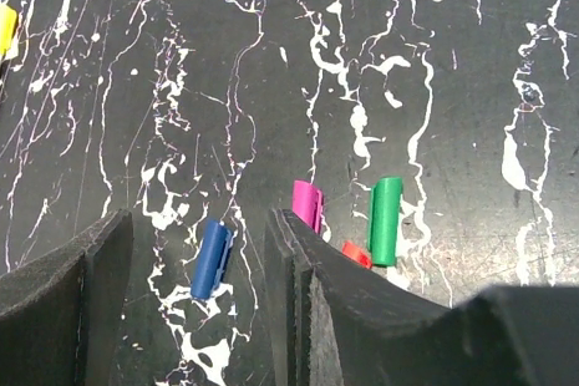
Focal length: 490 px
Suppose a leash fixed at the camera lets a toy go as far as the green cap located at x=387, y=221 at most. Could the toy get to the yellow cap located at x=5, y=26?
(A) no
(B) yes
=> (A) no
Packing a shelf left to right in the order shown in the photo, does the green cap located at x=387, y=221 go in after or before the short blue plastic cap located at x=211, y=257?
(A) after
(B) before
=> (A) after
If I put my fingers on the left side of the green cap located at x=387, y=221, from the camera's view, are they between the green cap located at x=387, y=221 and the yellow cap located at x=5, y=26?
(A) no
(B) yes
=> (B) yes
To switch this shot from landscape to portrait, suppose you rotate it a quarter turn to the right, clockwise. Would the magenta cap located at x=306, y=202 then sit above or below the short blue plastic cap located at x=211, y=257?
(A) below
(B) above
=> (A) below
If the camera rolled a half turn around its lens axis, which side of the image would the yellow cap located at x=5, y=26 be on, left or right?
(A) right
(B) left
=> (A) right
